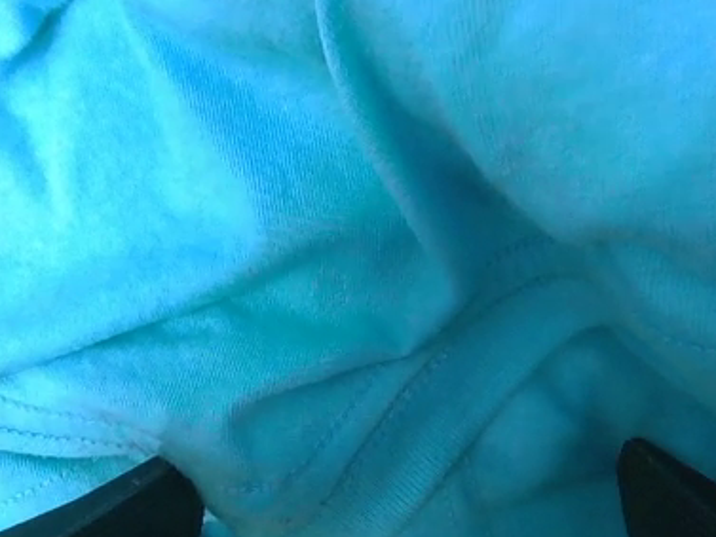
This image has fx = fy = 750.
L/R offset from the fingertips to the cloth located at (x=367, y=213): left: 5mm
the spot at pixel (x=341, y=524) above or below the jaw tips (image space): below
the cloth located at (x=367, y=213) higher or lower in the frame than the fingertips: higher
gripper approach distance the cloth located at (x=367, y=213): 13mm
